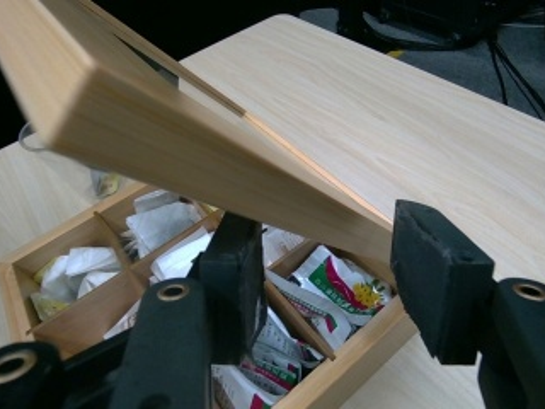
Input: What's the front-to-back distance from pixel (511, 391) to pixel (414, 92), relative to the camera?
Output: Approximately 40.2 cm.
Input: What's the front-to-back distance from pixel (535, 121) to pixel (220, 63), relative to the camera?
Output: Approximately 18.2 cm.
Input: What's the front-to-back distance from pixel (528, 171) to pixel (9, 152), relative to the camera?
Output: Approximately 16.0 cm.
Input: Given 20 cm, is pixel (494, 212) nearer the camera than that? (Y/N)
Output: N.
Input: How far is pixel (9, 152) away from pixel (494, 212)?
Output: approx 59.5 cm
